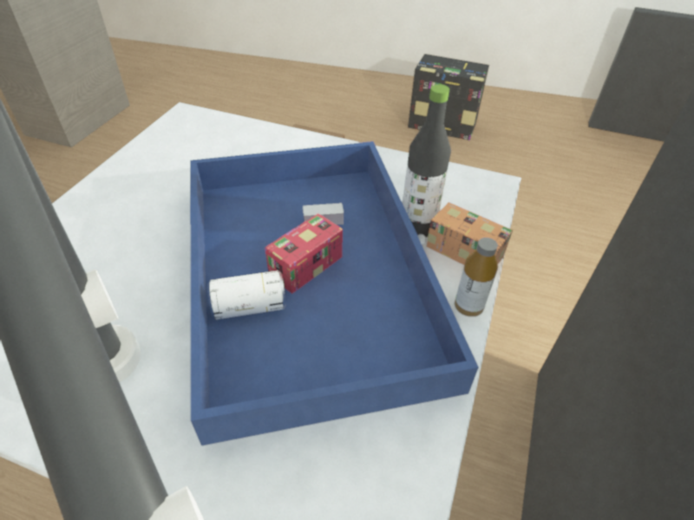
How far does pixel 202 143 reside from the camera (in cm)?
123.7

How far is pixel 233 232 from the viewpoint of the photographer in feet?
3.304

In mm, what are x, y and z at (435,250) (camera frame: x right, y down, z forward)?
(175, -18, 984)

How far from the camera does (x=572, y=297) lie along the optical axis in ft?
6.106

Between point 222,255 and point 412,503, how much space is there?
0.555 metres

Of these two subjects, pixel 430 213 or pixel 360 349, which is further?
pixel 430 213

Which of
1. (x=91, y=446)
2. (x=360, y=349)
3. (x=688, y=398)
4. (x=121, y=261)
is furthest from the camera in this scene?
(x=121, y=261)

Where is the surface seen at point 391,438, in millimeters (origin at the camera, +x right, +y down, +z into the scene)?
(64, 256, 715)

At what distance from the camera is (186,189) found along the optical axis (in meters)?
1.107

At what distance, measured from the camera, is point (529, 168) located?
243.9 cm

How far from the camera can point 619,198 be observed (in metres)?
2.286

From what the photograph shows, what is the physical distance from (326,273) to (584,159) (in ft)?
6.748

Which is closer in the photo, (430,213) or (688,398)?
(688,398)

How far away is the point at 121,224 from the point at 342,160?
0.484 meters

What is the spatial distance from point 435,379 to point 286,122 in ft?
7.296

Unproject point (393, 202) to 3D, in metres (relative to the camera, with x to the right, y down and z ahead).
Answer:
(0.091, -0.113, 0.984)

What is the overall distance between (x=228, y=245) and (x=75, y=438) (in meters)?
0.684

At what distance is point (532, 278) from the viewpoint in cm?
192.5

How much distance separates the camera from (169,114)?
4.362ft

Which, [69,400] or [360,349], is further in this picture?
[360,349]

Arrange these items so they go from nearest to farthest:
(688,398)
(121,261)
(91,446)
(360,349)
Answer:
(91,446) → (688,398) → (360,349) → (121,261)

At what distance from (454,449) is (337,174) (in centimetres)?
66.5

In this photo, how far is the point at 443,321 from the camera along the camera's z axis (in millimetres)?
793
